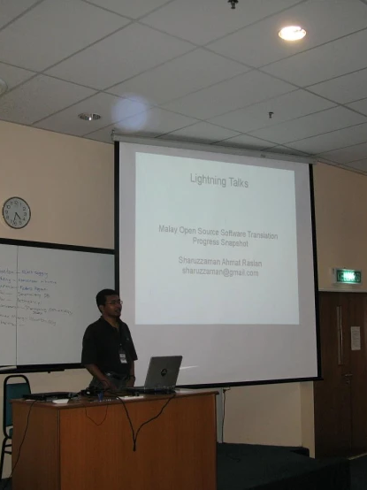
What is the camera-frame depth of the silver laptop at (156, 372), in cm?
400.0
